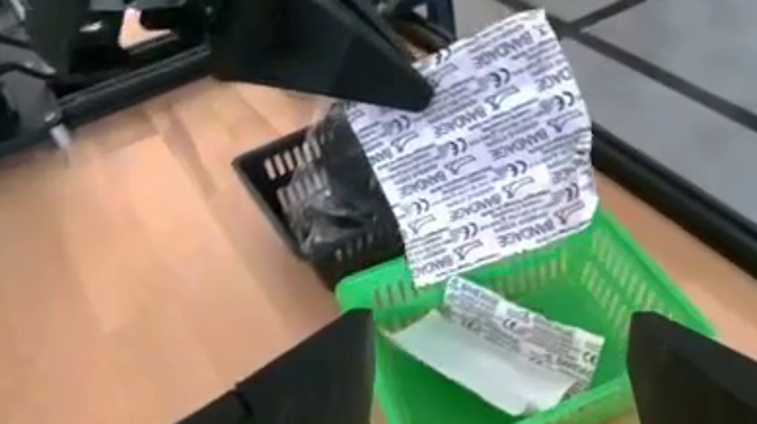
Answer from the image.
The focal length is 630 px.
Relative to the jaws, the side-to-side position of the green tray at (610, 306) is 3.2in to the right.
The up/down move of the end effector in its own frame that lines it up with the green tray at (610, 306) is 4.3in down.
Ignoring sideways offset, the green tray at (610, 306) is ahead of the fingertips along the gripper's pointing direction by 8.9in.
